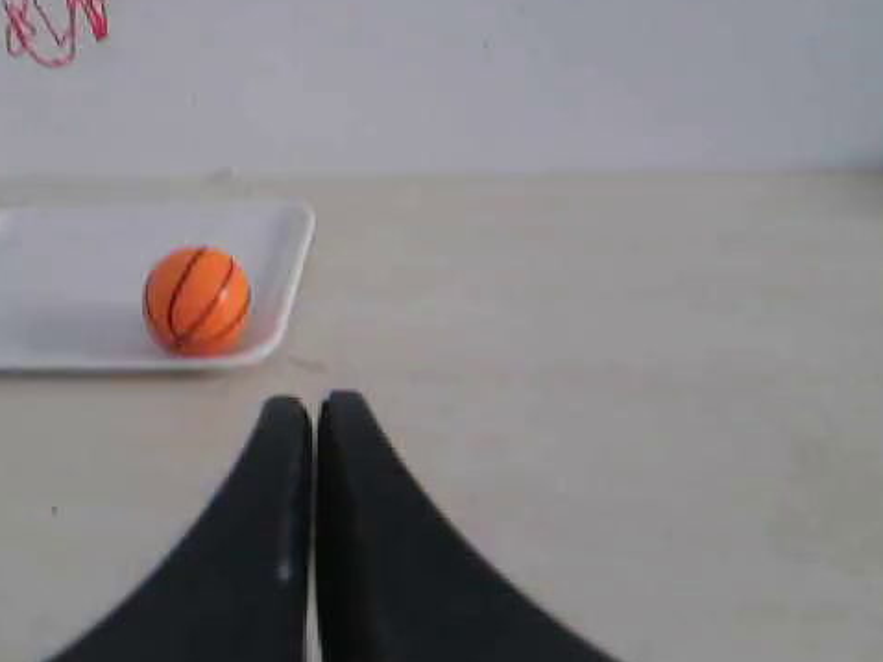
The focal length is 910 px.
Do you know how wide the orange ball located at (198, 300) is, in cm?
I'd estimate 5.8 cm.
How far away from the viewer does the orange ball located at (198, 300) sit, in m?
Estimated at 0.482 m.
